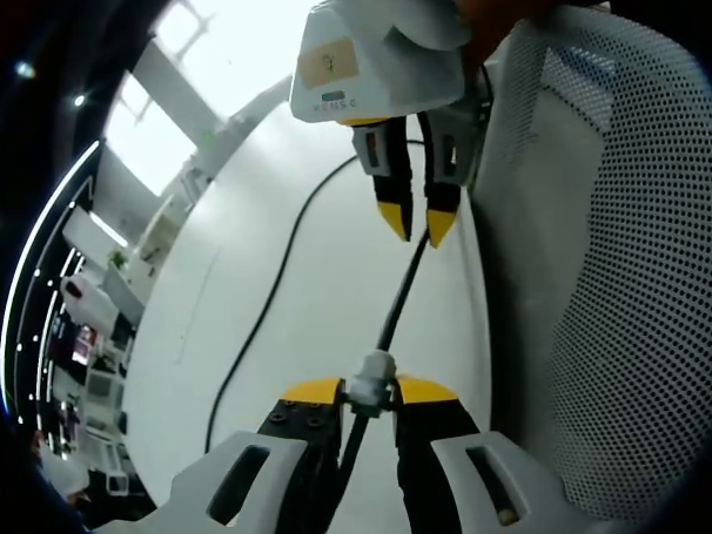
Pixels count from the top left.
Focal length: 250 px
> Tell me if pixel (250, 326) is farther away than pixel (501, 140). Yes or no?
Yes.
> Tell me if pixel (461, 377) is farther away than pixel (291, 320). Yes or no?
No.
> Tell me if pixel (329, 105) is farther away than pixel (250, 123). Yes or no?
No.
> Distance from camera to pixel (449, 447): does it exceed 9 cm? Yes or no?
No.
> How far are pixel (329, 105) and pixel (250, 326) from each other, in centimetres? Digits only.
34.7
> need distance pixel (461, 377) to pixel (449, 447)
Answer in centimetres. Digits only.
15.1
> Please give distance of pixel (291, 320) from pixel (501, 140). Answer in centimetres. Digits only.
31.7
